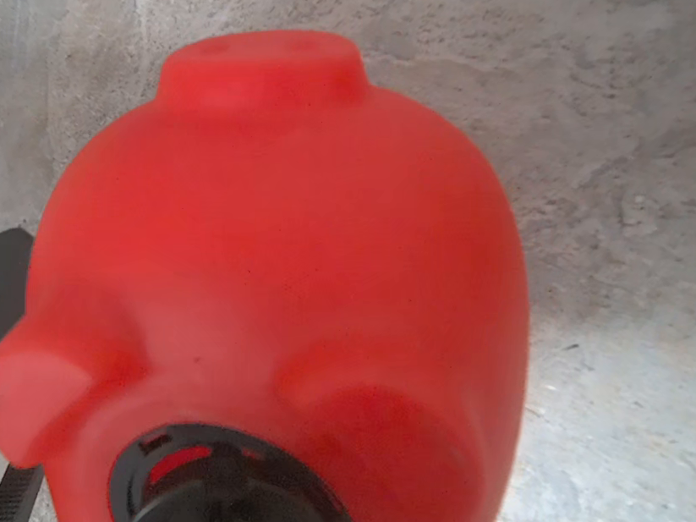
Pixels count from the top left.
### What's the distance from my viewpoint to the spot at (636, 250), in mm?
164 millimeters

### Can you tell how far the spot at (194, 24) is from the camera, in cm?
19.4 centimeters

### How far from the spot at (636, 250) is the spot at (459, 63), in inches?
2.5 inches

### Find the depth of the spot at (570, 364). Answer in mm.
171 millimeters

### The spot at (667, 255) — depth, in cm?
16.2 centimeters

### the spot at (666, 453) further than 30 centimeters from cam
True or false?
false

